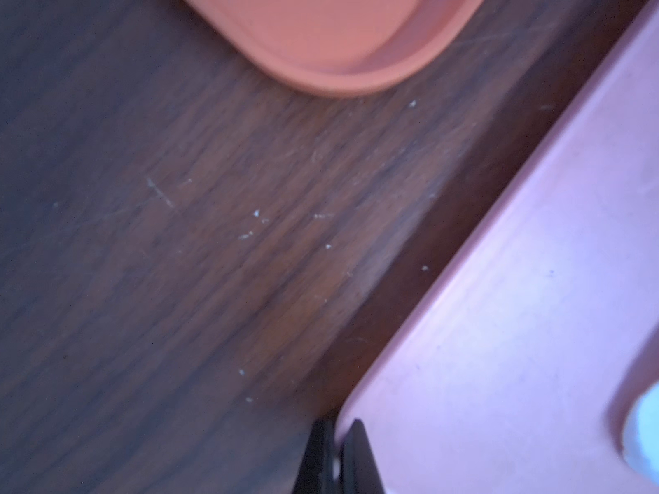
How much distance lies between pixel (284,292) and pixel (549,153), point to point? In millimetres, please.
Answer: About 84 mm apart.
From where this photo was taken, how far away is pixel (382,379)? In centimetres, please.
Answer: Maybe 8.7 cm.
